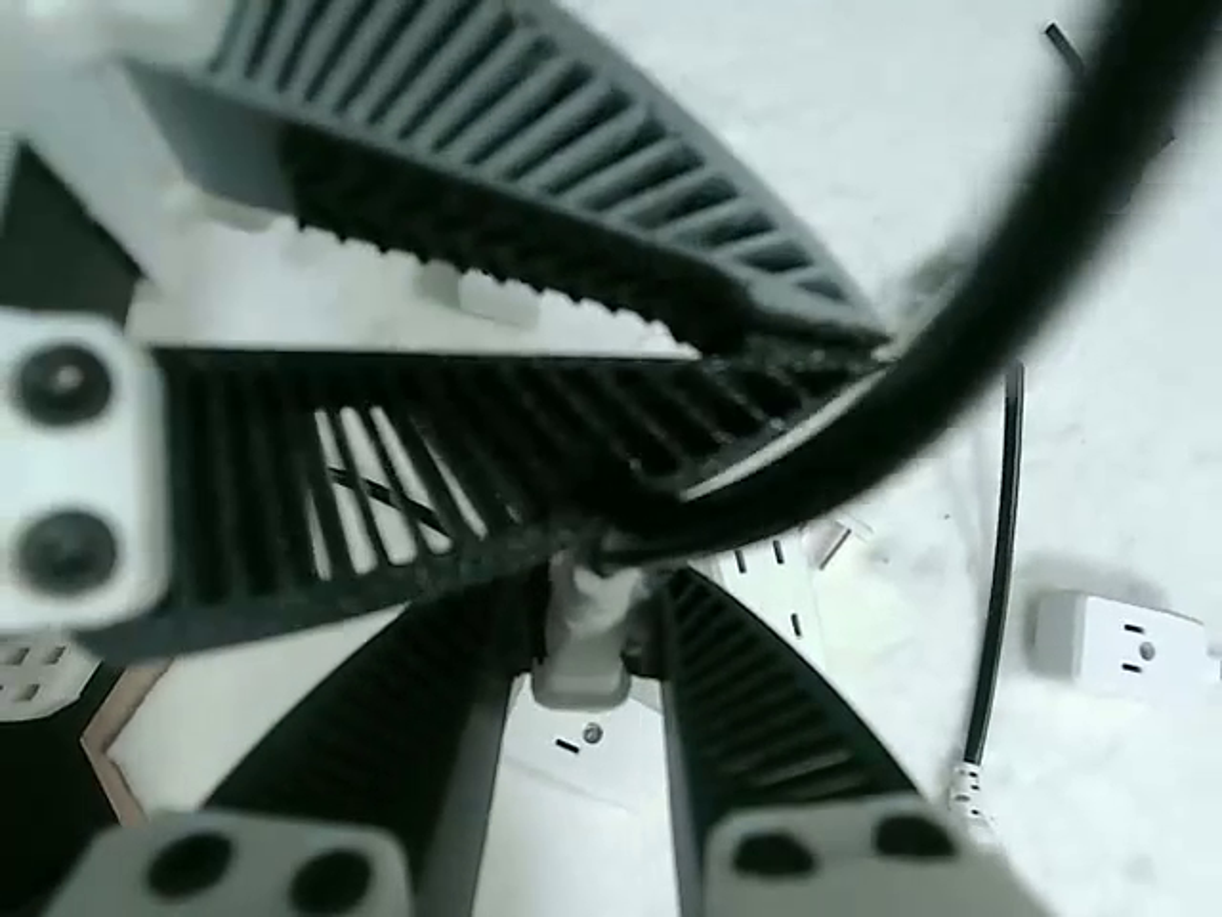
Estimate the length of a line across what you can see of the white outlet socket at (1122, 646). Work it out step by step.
Actual size ≈ 2.8 cm
Edges: (1113, 694), (1131, 604)
Size in pixels = √((1131 - 1113)² + (694 - 604)²) = 92 px
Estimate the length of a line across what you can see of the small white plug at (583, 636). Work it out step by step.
Actual size ≈ 1.2 cm
Edges: (544, 627), (626, 646)
Size in pixels = √((626 - 544)² + (646 - 627)²) = 84 px
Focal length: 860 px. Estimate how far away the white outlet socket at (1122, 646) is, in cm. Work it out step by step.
Distance from the camera = focal length × actual size / size in pixels = 860 × 2.8 / 92 = 26.2 cm
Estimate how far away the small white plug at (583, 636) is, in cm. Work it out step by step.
Distance from the camera = focal length × actual size / size in pixels = 860 × 1.2 / 84 = 12.3 cm
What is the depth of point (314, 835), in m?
0.07
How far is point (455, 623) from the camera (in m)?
0.12
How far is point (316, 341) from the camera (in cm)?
26.5
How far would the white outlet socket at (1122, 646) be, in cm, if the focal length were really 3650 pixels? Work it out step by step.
Distance from the camera = focal length × actual size / size in pixels = 3650 × 2.8 / 92 = 111.1 cm
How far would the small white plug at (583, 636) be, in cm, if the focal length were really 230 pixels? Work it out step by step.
Distance from the camera = focal length × actual size / size in pixels = 230 × 1.2 / 84 = 3.3 cm
